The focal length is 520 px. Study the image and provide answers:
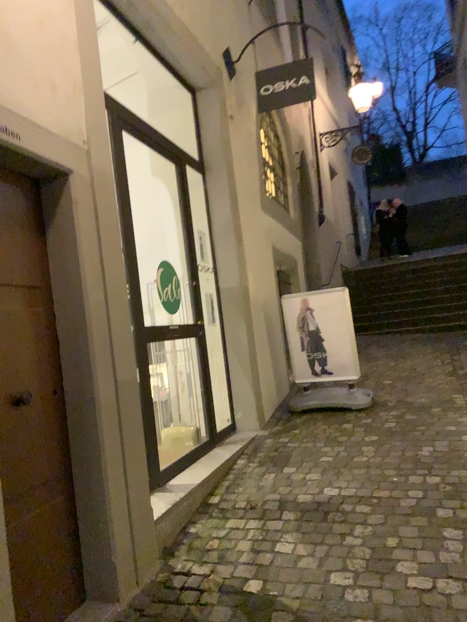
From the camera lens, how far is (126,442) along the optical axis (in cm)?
246

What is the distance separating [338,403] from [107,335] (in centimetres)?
304

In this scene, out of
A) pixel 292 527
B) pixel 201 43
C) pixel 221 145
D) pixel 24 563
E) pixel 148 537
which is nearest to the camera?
pixel 24 563

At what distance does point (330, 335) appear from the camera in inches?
194

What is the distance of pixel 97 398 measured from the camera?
234 cm

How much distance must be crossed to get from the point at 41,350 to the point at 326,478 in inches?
77.8

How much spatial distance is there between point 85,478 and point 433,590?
5.04ft

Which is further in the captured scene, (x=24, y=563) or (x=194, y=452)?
(x=194, y=452)

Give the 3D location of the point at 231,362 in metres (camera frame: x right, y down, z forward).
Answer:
(-0.01, 0.51, 4.53)

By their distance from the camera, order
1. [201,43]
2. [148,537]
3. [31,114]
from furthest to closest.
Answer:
[201,43], [148,537], [31,114]

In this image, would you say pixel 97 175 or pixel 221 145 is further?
pixel 221 145

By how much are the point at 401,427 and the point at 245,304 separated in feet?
5.52

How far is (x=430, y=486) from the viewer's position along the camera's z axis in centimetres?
299

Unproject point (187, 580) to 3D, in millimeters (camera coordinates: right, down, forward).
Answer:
(-207, 1271, 2371)

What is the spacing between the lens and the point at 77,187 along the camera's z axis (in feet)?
7.97

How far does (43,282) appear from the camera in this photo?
2.32m

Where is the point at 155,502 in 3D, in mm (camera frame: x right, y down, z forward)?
(-419, 1086, 2820)

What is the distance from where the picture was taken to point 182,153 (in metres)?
4.13

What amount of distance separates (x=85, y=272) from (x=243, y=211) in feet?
9.25

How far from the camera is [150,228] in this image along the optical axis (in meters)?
4.57

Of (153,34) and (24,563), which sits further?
(153,34)

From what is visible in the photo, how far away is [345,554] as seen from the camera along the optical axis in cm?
241

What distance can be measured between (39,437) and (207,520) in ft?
4.00
